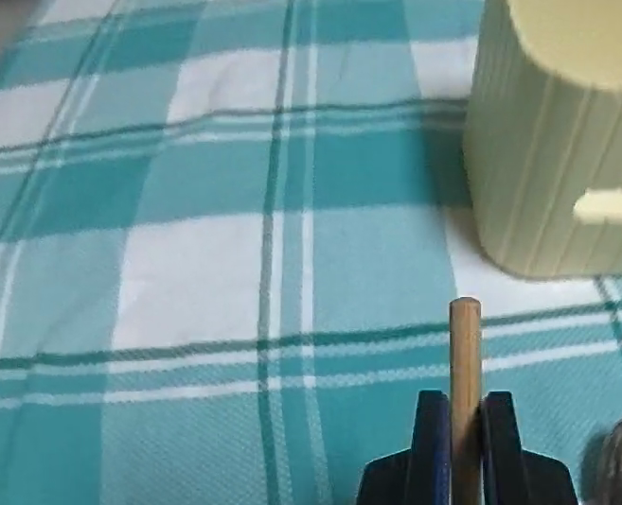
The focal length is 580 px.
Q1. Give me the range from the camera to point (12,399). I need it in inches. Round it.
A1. Estimated at 10 inches.

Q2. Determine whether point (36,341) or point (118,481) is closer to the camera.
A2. It's point (118,481).

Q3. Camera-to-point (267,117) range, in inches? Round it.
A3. Point (267,117) sits about 15 inches away.

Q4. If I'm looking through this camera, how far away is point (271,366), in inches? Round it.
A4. Around 11 inches.

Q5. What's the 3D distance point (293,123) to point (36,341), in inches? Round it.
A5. I'd say 8 inches.

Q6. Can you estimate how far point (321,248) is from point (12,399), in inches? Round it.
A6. 7 inches or so.

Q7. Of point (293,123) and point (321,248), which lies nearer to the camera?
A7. Point (321,248) is nearer.

